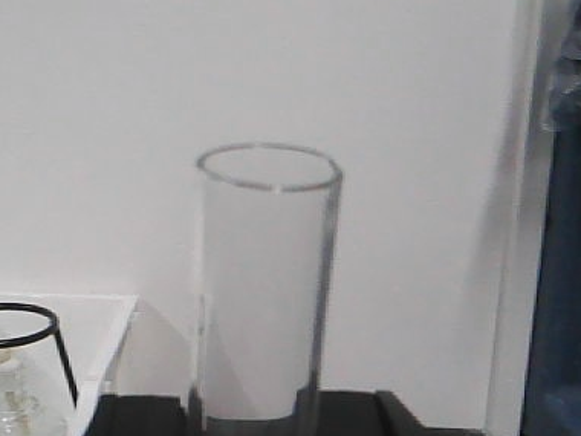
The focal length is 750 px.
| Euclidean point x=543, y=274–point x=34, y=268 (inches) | 17 |
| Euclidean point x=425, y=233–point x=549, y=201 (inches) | 4 |
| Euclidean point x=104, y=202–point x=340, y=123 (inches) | 8 |
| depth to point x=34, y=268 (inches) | 25 |
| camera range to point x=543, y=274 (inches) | 25 |
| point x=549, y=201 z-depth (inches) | 25 |
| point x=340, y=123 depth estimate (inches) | 25 |
